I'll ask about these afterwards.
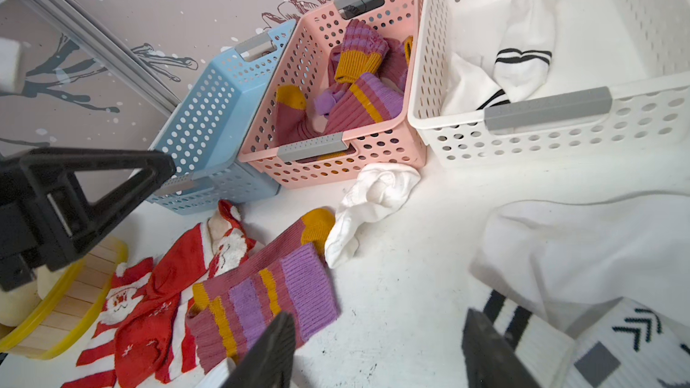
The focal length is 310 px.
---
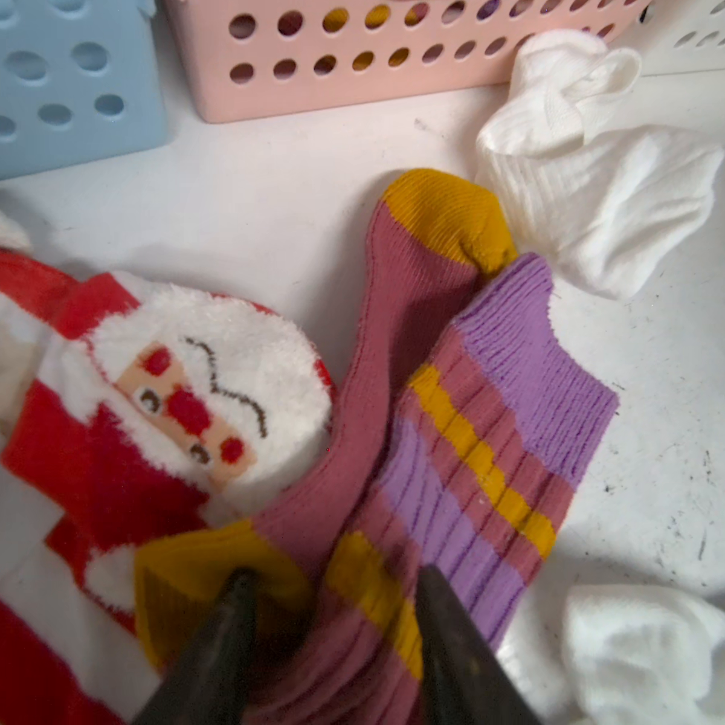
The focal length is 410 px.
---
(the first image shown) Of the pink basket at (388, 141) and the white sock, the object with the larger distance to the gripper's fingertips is the white sock.
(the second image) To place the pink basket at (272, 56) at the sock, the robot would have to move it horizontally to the right in the image.
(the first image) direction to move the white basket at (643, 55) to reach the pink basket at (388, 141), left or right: left
